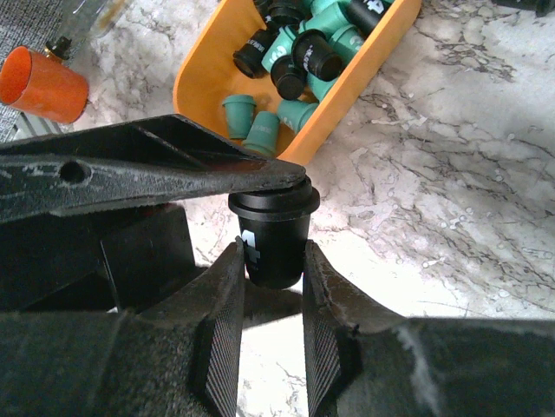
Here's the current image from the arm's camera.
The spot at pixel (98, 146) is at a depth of 13.8 cm.
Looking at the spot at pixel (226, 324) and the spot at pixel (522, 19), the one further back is the spot at pixel (522, 19).
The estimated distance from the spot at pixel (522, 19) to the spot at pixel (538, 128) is 9.1 cm.
